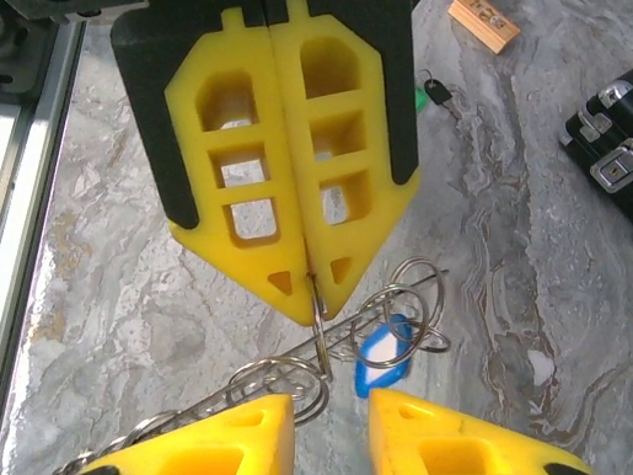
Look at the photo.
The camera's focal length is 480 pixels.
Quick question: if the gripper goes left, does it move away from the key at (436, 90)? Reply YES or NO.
YES
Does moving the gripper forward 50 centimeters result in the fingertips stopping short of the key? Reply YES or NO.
NO
